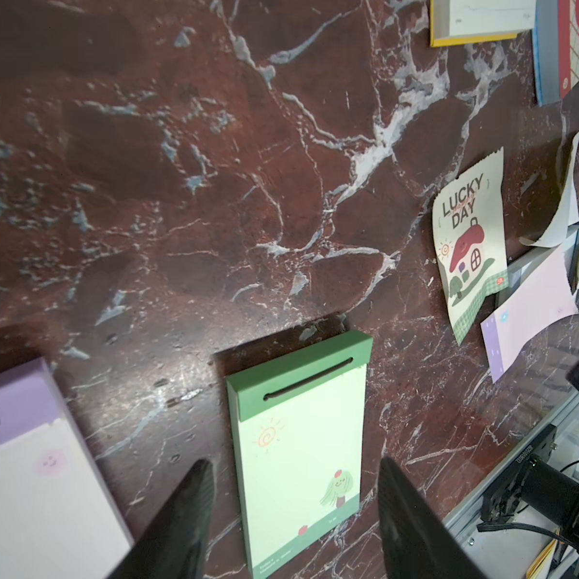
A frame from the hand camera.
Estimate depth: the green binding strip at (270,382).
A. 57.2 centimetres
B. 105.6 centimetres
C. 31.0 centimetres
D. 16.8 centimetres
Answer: D
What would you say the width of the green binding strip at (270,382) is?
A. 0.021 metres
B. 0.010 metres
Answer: A
